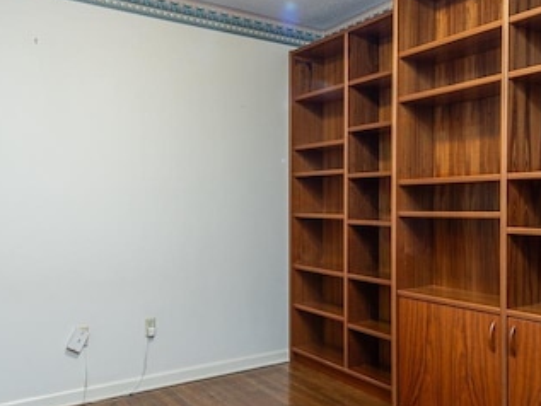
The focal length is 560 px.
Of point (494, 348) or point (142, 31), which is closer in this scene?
point (494, 348)

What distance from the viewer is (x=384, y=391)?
3.33 m

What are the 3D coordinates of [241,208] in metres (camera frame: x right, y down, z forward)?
(-0.21, 0.05, 4.10)

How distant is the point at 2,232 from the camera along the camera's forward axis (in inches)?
126

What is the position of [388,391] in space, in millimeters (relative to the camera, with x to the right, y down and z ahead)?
(714, 1144, 3302)

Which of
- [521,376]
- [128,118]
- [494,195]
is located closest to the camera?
[521,376]

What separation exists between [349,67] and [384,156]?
61cm

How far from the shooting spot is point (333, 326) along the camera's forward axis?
4.19m

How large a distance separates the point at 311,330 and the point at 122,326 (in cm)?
145

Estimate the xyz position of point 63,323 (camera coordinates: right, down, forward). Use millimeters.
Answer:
(-1241, 729, 3360)

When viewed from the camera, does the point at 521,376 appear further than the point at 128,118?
No

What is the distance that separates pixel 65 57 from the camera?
343 centimetres

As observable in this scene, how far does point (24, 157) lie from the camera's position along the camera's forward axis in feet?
10.8

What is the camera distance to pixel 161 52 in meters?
3.78

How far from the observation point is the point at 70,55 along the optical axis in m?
3.45

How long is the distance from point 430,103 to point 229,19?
168cm

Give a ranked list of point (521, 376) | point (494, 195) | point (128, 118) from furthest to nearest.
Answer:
point (128, 118) > point (494, 195) > point (521, 376)

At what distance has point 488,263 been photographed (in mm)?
2876

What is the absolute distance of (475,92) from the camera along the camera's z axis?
282cm

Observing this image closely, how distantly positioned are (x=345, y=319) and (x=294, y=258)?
2.46 feet

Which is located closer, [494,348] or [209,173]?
[494,348]

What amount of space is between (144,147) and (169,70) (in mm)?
544

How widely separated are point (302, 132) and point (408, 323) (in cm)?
190
